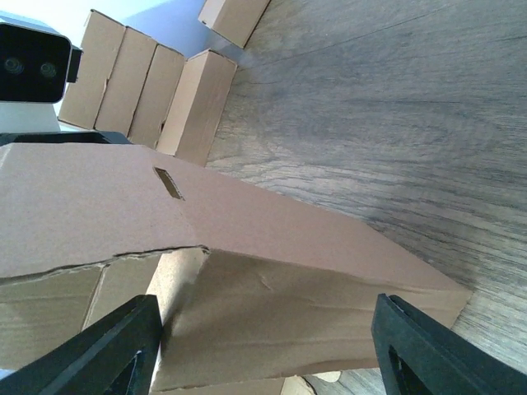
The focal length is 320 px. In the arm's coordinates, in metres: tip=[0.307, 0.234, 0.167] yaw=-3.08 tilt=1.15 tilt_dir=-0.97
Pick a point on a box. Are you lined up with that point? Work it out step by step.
Box: pixel (272, 288)
Going straight down, the gripper lands at: (267, 313)
Gap right in the picture: about -0.003 m
Gap up in the picture: about 0.008 m
Picture right, in the arm's axes = (cos(yaw), sin(yaw)) = (cos(-3.08), sin(-3.08)) = (-0.998, -0.062)
Picture up, in the arm's axes = (-sin(yaw), cos(yaw)) = (0.062, -0.998)
Move = gap right * picture right + gap up * picture up = -0.003 * (-0.998, -0.062) + 0.008 * (0.062, -0.998) = (0.003, -0.008) m
Goal = tip + move = (0.307, 0.234) + (0.003, -0.008) = (0.310, 0.226) m
Length of the move = sqrt(0.003^2 + (-0.008)^2) = 0.009 m
Lined up (within 0.02 m)? 0.009 < 0.02, so yes
